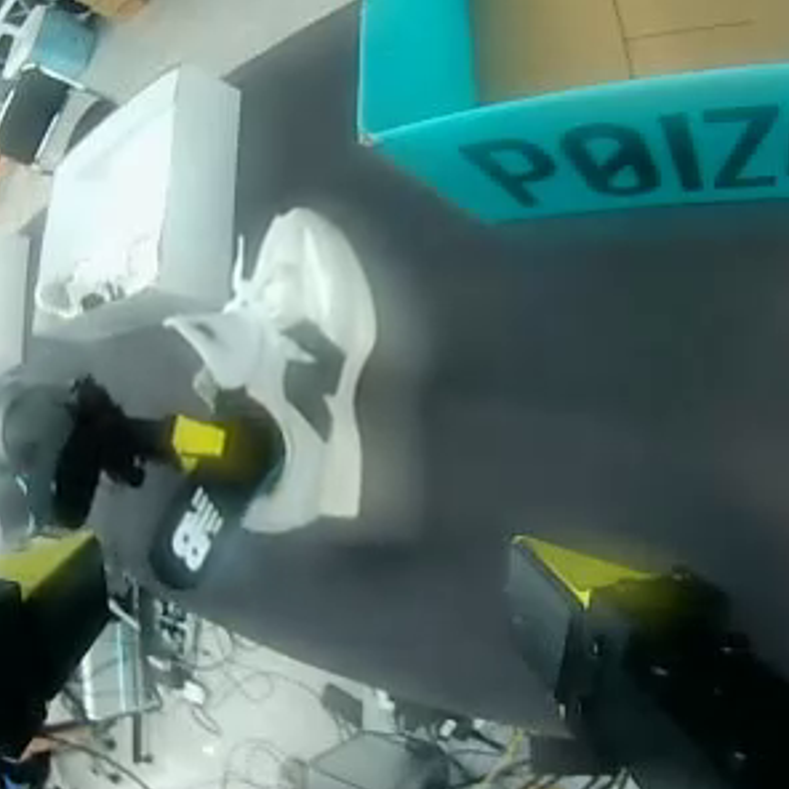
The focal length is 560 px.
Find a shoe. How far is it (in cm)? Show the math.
Position in the image: (291, 342)
Endpoints: (253, 267), (349, 516)
Apparent size = √((349 - 253)² + (516 - 267)²) = 267 px
Actual size ≈ 23.6 cm
Distance from the camera = focal length · actual size / apparent size = 560 · 23.6 / 267 = 49.5 cm
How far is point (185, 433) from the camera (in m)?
0.42
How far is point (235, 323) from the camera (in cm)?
43.3
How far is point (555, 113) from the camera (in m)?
0.25
